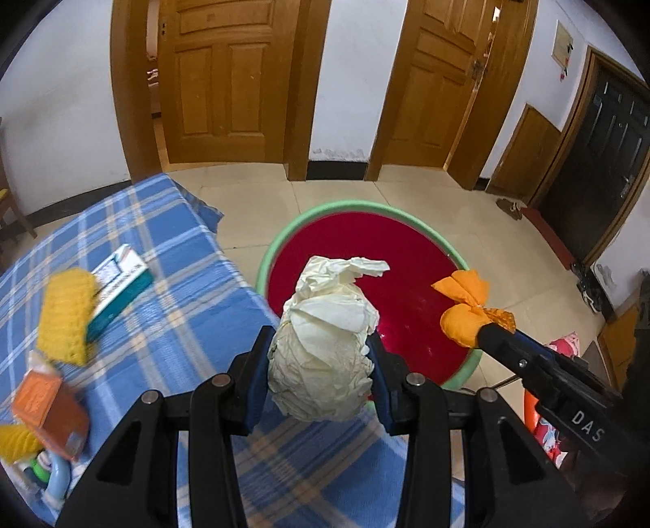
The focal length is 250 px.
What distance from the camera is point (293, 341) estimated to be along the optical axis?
9.3cm

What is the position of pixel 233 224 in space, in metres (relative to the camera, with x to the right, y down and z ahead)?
(-0.389, -0.194, 1.043)

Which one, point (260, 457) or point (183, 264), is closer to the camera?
point (260, 457)

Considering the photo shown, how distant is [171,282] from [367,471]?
206 millimetres

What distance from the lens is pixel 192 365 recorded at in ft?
0.481

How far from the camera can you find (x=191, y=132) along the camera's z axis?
3.901 ft

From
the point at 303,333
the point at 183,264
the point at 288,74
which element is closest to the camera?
the point at 303,333

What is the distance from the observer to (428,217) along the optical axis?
1283mm

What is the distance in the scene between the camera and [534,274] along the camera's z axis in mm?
1145

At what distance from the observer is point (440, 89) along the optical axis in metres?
1.213

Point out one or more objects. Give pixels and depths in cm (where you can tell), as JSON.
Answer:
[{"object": "blue checked tablecloth", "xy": [183, 293], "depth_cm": 18.2}, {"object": "crumpled cream paper ball", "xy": [325, 345], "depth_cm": 8.9}, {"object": "small bottle", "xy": [44, 471]}, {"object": "yellow sponge", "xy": [67, 312]}, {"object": "orange carton", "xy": [48, 410]}]

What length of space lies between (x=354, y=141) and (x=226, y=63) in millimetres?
833

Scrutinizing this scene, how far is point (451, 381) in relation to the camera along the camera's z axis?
174 millimetres

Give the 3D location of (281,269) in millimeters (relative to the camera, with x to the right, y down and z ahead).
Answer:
(-45, 0, 272)

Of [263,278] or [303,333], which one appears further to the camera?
[263,278]

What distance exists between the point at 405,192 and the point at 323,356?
1507 mm

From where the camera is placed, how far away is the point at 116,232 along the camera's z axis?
0.698 feet

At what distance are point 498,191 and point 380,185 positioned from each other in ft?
3.986
